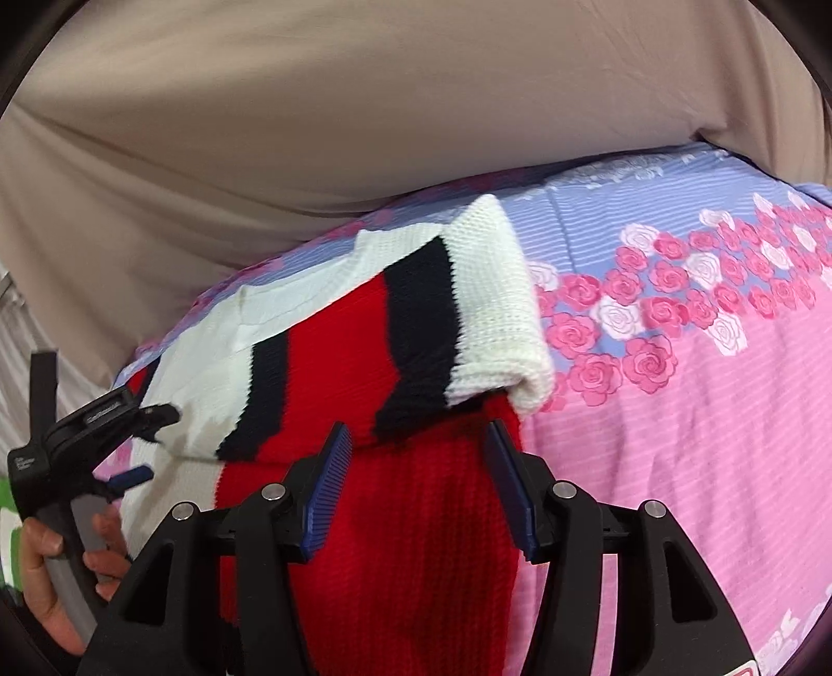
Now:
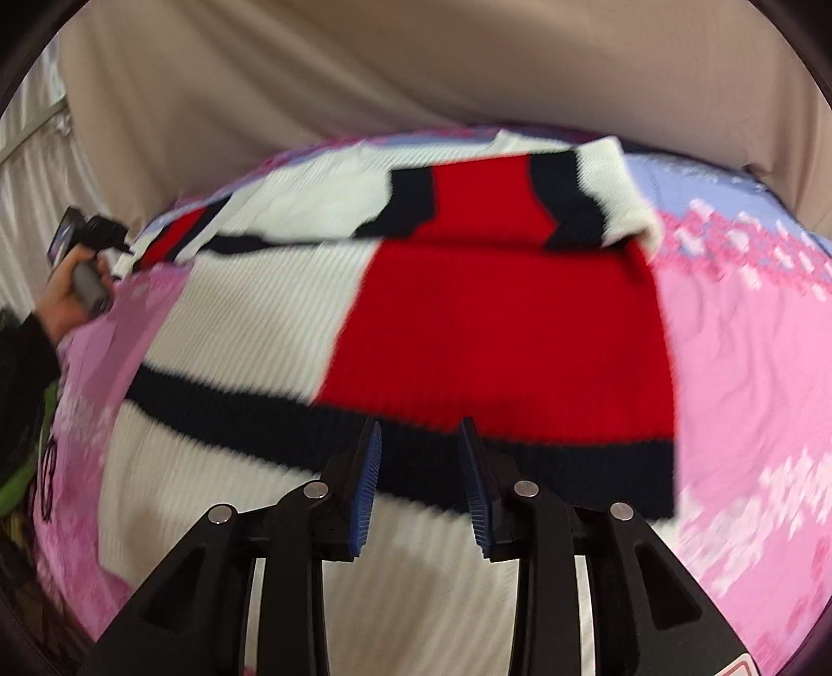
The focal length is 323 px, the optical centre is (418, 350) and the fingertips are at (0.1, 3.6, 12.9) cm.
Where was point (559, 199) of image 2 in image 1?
[418, 339]
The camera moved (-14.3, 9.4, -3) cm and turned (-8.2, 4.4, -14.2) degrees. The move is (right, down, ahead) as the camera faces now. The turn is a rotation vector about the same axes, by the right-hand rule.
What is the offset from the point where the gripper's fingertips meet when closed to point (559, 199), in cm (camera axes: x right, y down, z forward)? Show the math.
Same point in image 1: (418, 339)
Lens distortion: too large to triangulate
Depth by eye ≈ 24.5 cm
Right of the camera ≈ 12.5 cm
Down from the camera ≈ -13.3 cm
From the fingertips = (right, down, depth) - fingertips = (12.5, -13.3, 24.5) - (0.1, 3.6, 12.9) = (12.4, -16.9, 11.6) cm
Between the fingers? no
